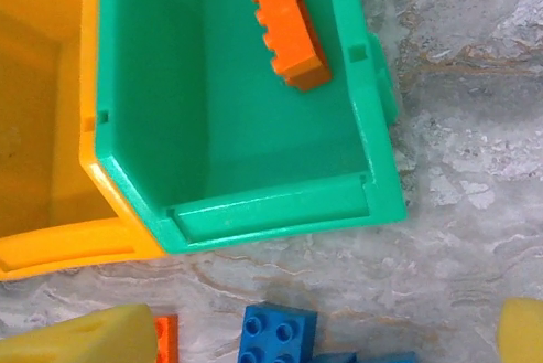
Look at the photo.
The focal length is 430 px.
**Tell me, which is farther from the gripper's fingertips: the blue brick at pixel (278, 332) or the yellow-orange bin at pixel (40, 216)?**
The yellow-orange bin.

**Assuming the fingertips can cover 74 mm in a straight line, is the orange brick at pixel (300, 62) close enough for them to reach? Yes or no?**
No.

**Across the image, toward the yellow-orange bin at pixel (40, 216), which way does the green container at pixel (224, 156) need to go? Left or right?**
Left.

**For reaching the green container at pixel (224, 156), does the blue brick at pixel (278, 332) go up or down in the picture?**
Up.

**Is 80 mm forward too far, in the sense that the gripper's fingertips would go past the green container at pixel (224, 156)? Yes or no?**
No.

